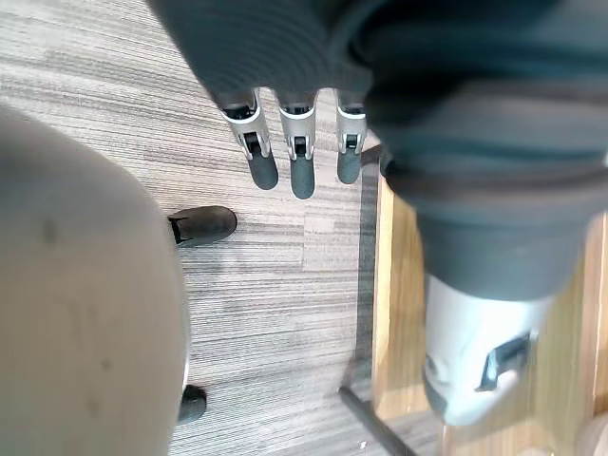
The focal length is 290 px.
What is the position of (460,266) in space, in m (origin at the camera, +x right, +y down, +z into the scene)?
(0.033, 0.007, 0.063)

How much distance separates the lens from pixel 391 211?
57.2 cm

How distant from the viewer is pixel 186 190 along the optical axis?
1.665 feet

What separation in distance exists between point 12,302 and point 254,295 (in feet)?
1.58

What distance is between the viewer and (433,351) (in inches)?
3.08

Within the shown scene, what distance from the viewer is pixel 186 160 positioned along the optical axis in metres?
0.51

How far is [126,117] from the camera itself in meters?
0.47

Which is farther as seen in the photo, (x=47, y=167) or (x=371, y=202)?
(x=371, y=202)

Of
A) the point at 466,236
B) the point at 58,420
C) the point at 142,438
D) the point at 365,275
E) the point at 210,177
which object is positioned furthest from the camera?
the point at 365,275

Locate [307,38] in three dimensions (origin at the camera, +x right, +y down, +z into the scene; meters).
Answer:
(-0.001, -0.042, 0.061)

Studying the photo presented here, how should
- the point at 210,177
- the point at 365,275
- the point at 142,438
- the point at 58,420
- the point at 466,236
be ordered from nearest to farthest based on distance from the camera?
the point at 466,236
the point at 58,420
the point at 142,438
the point at 210,177
the point at 365,275

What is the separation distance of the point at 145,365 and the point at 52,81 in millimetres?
518

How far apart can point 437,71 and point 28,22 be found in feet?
2.10

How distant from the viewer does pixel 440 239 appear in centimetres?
6.3

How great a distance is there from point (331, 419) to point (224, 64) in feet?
2.42

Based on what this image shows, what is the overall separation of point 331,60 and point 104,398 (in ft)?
0.47

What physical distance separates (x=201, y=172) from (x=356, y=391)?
1.928 feet

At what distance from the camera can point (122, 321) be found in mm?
131

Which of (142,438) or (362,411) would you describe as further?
(362,411)

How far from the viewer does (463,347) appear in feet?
0.23

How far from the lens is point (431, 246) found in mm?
66

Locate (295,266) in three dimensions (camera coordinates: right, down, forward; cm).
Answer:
(-3.5, 6.4, 60.1)

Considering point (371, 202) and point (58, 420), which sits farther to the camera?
point (371, 202)
